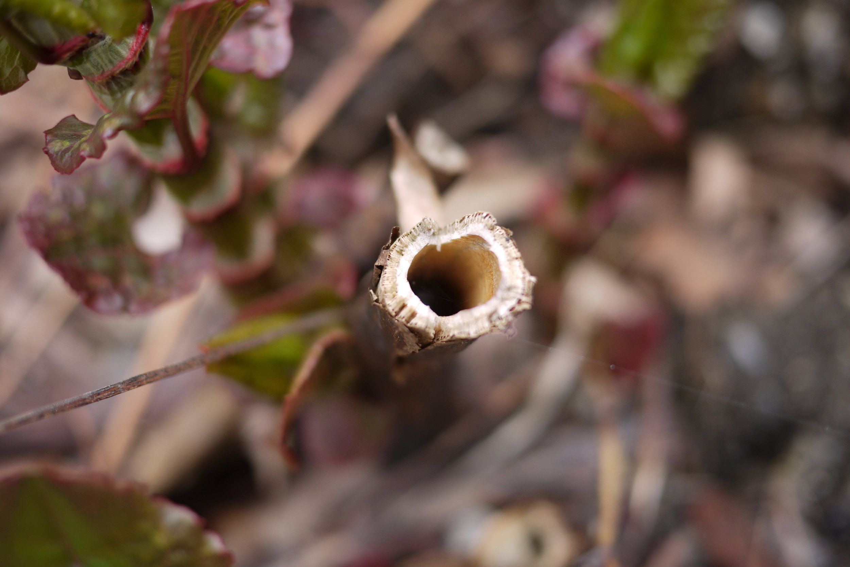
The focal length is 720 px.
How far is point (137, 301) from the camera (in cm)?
5.4
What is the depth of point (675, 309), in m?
0.080
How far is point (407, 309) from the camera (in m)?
0.037
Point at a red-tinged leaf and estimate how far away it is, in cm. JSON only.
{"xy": [107, 239], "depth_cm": 5.4}
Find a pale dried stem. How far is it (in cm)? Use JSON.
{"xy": [139, 399], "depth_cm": 7.3}
